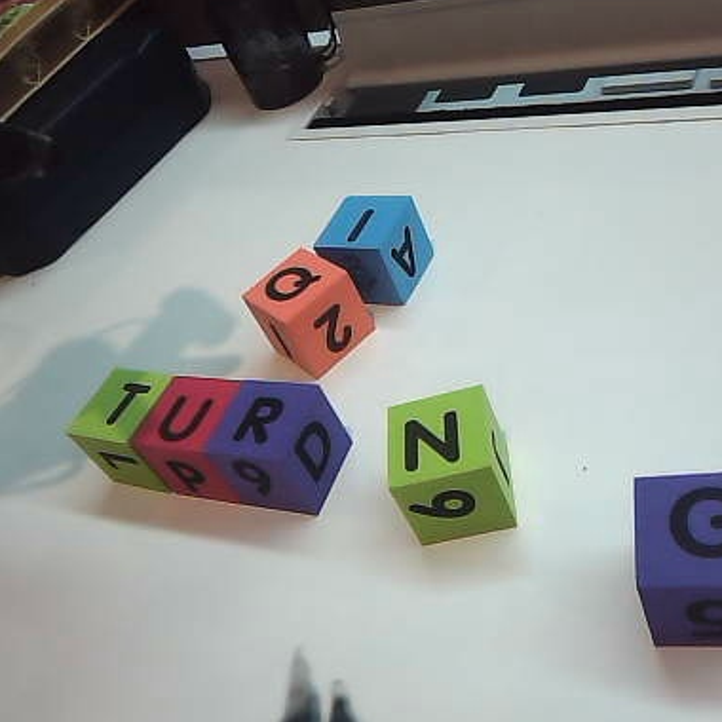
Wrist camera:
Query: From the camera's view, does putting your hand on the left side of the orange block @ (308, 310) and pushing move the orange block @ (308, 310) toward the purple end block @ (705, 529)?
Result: yes
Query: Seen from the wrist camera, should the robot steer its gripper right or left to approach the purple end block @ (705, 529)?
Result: right
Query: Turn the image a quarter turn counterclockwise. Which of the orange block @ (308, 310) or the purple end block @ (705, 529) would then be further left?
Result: the orange block
